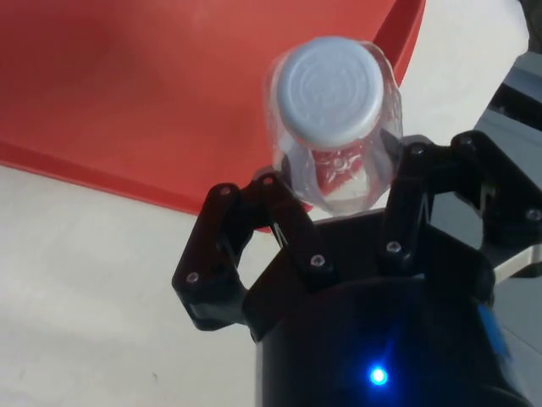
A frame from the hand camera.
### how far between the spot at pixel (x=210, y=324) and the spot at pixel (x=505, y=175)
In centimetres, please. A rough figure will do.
10 cm

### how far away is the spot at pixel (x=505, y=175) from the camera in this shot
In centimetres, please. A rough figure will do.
16 cm

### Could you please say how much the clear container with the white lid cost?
Sorry, the photo can't tell me that.

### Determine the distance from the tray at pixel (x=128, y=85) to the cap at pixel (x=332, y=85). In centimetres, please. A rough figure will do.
22 cm

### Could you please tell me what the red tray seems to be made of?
It seems to be made of plastic.

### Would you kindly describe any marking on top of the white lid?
Faint raised circular markings

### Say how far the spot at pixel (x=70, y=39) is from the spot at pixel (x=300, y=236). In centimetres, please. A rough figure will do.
23 cm

